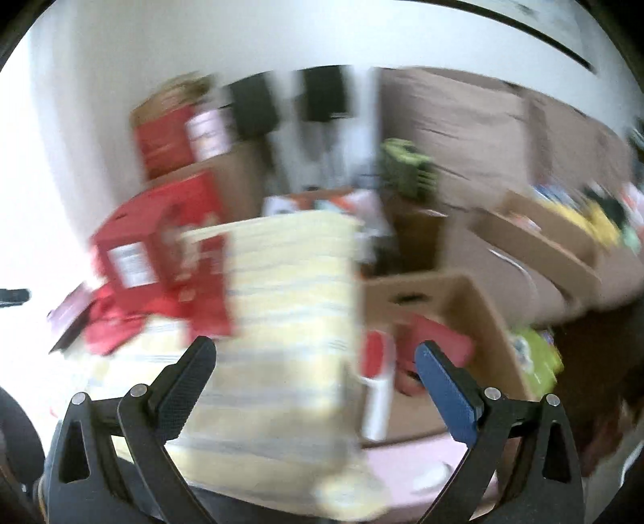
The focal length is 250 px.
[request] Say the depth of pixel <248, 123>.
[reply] around 0.720 m
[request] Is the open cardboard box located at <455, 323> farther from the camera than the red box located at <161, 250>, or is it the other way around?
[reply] the open cardboard box
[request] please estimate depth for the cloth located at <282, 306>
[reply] around 0.286 m
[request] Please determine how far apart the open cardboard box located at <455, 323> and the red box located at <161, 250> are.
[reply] around 0.508 m
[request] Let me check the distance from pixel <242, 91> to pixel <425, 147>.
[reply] around 0.622 m
